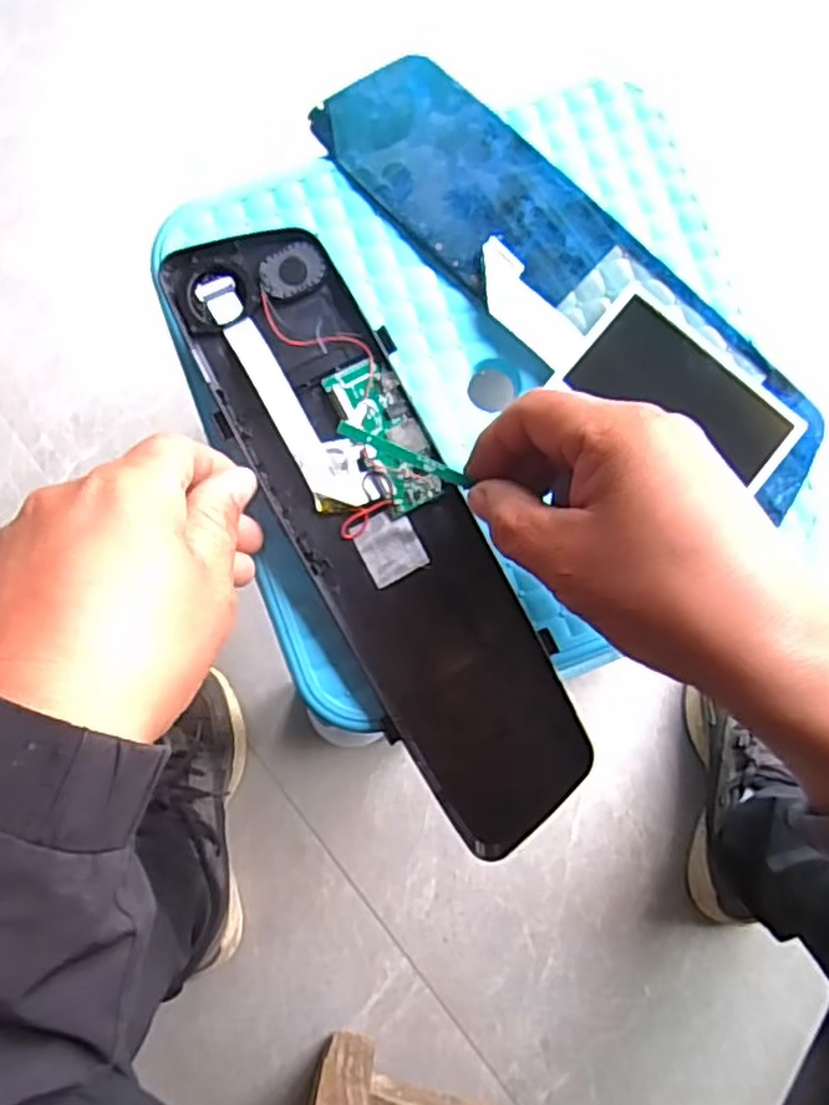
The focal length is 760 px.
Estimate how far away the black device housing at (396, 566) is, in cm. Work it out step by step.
Opposite edges: (214, 241), (535, 831)
Actual span: about 29.4 cm
Span in pixels = sqrt((535 - 214)^2 + (831 - 241)^2) = 672 px
Depth = focal length * actual span / span in pixels = 760 * 29.4 / 672 = 33.2 cm
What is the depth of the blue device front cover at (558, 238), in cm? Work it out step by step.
Opposite edges: (346, 86), (803, 482)
Actual span: about 28.2 cm
Span in pixels = sqrt((803 - 346)^2 + (482 - 86)^2) = 605 px
Depth = focal length * actual span / span in pixels = 760 * 28.2 / 605 = 35.4 cm
